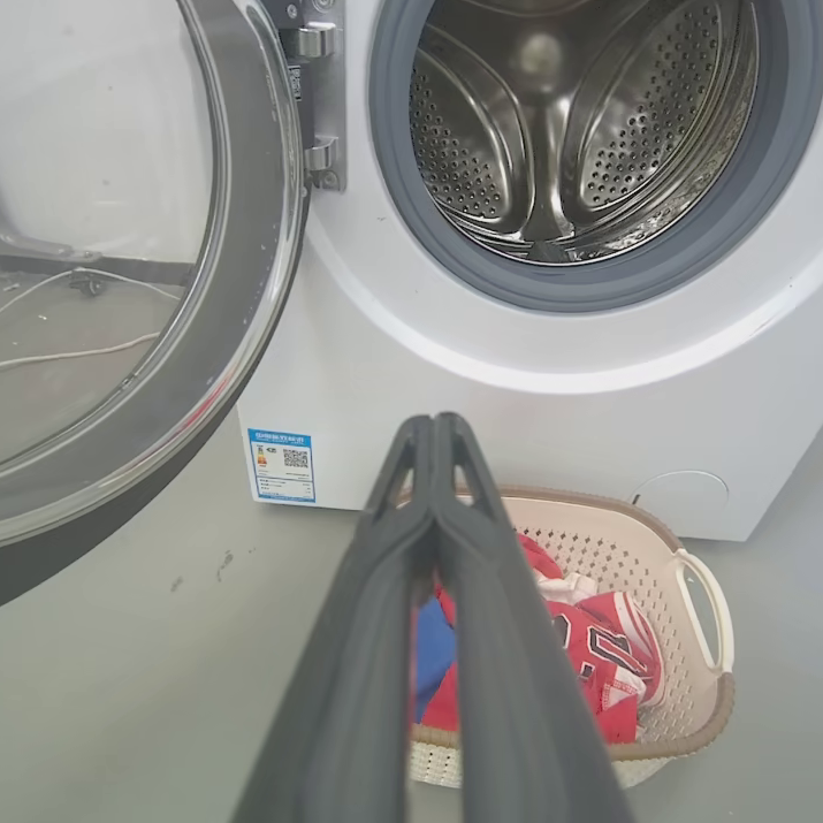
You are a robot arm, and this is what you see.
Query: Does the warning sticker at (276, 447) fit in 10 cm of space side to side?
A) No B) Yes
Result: B
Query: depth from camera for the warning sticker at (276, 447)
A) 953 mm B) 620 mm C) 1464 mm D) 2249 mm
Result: B
